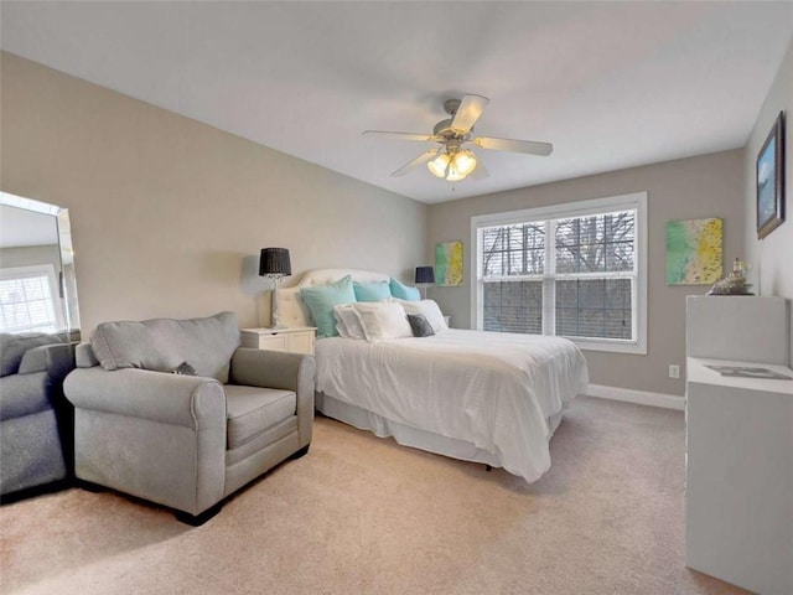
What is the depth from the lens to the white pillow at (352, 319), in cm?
322.2
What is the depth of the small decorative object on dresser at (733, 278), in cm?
224.6
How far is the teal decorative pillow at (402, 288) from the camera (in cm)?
427.7
